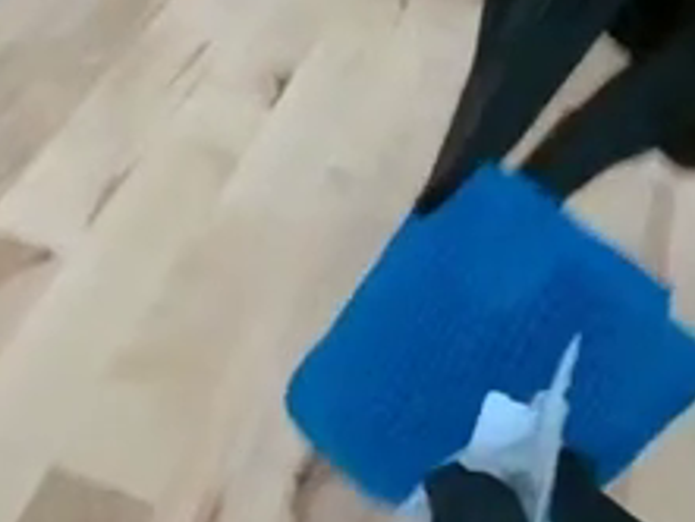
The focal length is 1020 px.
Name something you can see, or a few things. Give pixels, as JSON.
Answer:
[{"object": "clear bag", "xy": [523, 429]}]

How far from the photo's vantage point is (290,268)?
0.502m

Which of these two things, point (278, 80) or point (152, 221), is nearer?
point (152, 221)

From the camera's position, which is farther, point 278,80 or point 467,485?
point 278,80

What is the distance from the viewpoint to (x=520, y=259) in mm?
171

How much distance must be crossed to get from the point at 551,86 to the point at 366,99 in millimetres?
431

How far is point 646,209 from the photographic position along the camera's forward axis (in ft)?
1.924

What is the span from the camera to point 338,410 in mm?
176

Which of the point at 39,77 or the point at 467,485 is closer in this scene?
the point at 467,485

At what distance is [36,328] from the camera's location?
0.448m

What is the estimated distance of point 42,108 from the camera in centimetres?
54.7

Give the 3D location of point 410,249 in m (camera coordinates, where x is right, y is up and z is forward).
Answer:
(0.011, 0.002, 0.176)

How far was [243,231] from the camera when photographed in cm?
51.3

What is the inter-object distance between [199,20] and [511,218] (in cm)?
49.2

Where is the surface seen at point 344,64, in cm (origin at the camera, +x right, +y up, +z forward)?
(0.0, 11.7, 62.8)

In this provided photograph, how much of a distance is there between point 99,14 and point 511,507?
57.3cm

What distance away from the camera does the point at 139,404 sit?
0.432 metres
